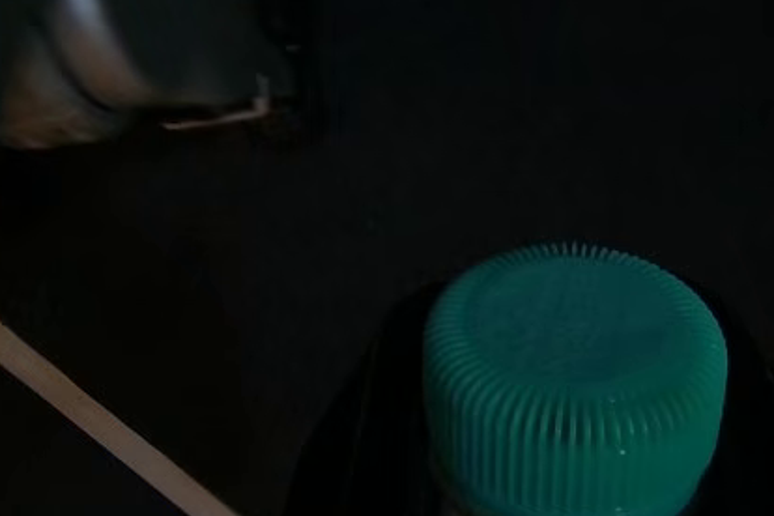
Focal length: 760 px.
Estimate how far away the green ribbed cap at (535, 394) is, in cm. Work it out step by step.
Real size ≈ 2.8 cm
Edges: (425, 394), (724, 394)
Size in the image = 724 - 425 = 299 px
Depth = focal length * real size / size in the image = 760 * 2.8 / 299 = 7.1 cm
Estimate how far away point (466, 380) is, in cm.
6.8
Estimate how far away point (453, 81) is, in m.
0.592
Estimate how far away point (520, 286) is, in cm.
7.7
